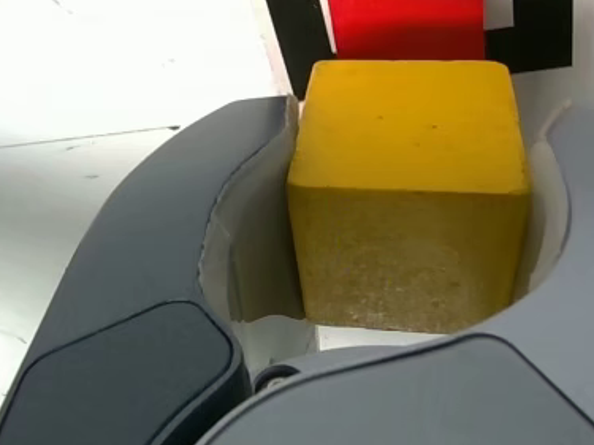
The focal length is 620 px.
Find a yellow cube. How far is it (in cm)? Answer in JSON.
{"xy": [407, 190], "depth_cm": 10.1}
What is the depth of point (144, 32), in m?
0.224
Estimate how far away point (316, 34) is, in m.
0.215
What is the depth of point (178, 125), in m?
0.249
